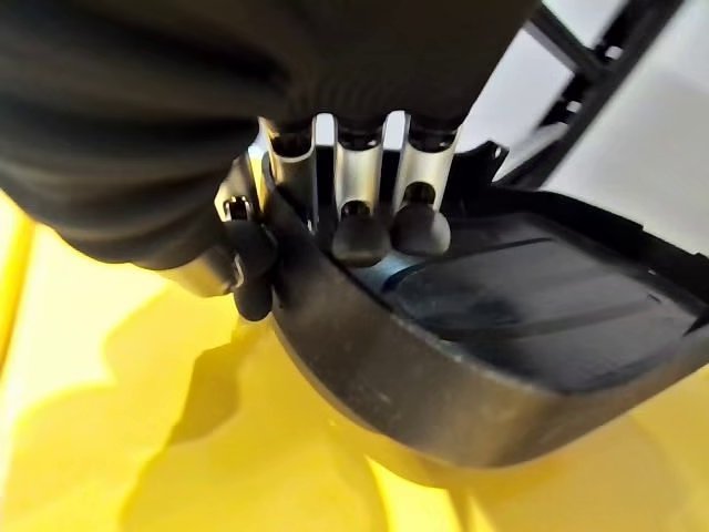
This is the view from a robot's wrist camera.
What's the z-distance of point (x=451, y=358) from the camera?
Its depth is about 87 millimeters.
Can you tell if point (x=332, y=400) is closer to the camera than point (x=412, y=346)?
Nope
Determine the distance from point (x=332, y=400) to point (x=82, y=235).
About 87 millimeters apart.
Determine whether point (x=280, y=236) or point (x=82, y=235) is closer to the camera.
Point (x=82, y=235) is closest.
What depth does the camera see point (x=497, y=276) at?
It's roughly 190 millimeters from the lens.
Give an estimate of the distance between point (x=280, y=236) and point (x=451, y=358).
roughly 66 millimeters
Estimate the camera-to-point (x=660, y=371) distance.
Close to 105 millimeters.
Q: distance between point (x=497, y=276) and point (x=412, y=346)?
Around 122 millimeters, point to point.
